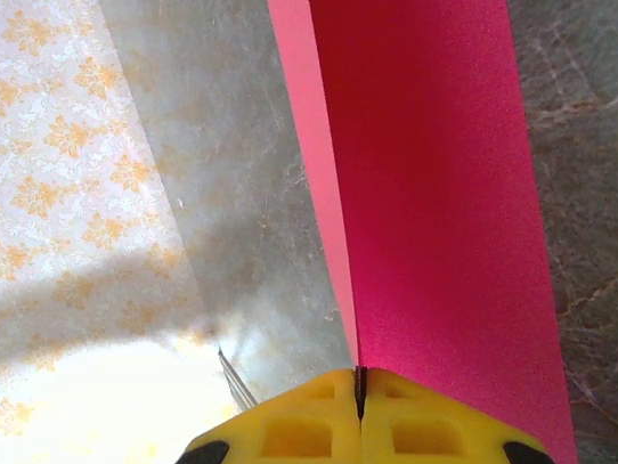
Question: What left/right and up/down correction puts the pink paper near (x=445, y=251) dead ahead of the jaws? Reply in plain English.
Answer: Move 1.7cm right and 2.5cm up to align with the pink paper near (x=445, y=251).

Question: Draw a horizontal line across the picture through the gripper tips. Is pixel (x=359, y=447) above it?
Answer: No.

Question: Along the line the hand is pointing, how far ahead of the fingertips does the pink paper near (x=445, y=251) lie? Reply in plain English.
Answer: Looks like 1.6cm.

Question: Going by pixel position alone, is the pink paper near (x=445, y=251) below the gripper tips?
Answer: No.

